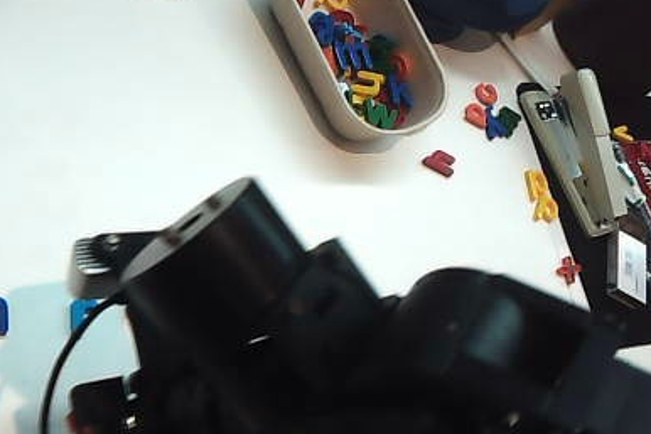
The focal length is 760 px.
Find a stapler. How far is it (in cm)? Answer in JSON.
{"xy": [570, 125], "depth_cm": 76.7}
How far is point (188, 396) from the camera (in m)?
0.323
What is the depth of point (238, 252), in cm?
24.9
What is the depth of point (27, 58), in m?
0.532
